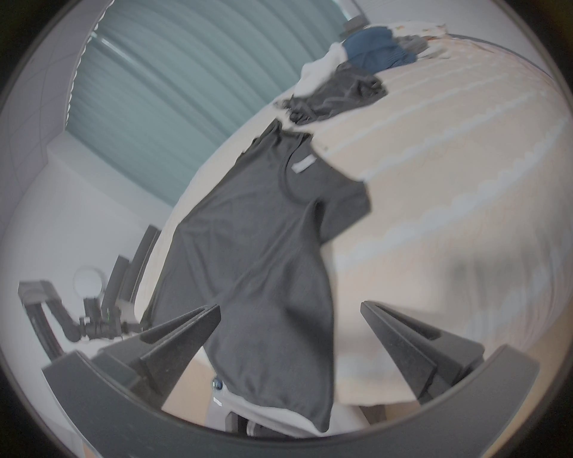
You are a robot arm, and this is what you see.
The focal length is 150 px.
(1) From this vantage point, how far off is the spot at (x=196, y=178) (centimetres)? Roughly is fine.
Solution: Close to 110 centimetres.
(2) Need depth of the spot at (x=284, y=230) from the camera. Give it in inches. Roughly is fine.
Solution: Maybe 7 inches.
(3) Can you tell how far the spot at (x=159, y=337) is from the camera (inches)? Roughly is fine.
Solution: It's 2 inches away.
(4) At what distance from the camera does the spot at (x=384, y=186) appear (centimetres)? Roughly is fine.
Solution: The depth is 12 centimetres.
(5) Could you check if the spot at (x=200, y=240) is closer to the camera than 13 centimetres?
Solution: No
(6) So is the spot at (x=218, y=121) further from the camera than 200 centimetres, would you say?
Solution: No
